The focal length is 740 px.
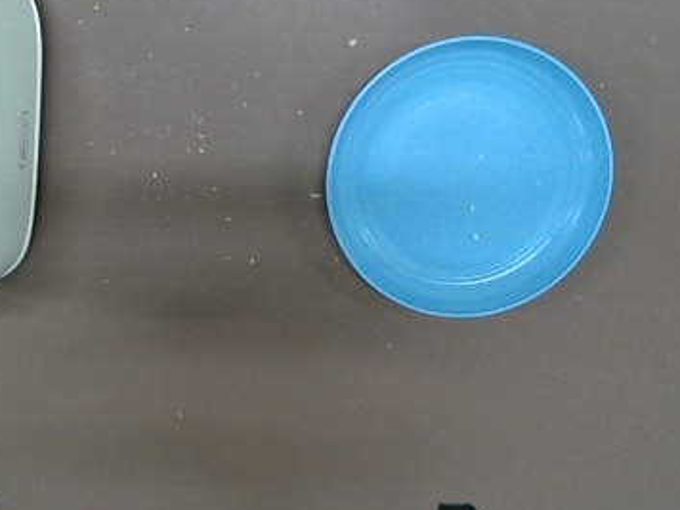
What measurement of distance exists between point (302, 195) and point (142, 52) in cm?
15.3

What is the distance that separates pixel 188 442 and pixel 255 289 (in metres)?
0.142

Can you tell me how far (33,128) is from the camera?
0.490m

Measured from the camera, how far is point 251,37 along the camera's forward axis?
0.507 metres

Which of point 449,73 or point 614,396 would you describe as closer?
point 449,73

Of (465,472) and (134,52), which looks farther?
(465,472)

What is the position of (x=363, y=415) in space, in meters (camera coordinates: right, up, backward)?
(0.018, -0.128, -0.597)

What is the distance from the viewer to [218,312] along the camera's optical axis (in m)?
0.564

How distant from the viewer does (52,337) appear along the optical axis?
22.01 inches

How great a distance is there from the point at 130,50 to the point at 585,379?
1.395 feet

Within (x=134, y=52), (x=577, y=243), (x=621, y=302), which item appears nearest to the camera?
(x=134, y=52)

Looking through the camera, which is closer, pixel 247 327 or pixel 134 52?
pixel 134 52

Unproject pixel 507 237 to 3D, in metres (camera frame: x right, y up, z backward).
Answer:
(0.121, 0.013, -0.557)

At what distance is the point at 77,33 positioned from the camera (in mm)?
497

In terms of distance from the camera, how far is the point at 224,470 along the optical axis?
0.603m

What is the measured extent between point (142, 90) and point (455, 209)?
0.241 m

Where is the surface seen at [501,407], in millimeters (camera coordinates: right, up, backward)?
(126, -121, -603)

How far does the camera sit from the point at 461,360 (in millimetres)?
589

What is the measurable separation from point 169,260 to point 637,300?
0.356 meters

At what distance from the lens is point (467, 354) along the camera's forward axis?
58.8cm

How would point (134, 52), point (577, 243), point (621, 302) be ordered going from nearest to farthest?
point (134, 52) → point (577, 243) → point (621, 302)

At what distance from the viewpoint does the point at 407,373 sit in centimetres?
58.9

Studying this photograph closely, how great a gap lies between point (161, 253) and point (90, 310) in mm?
73
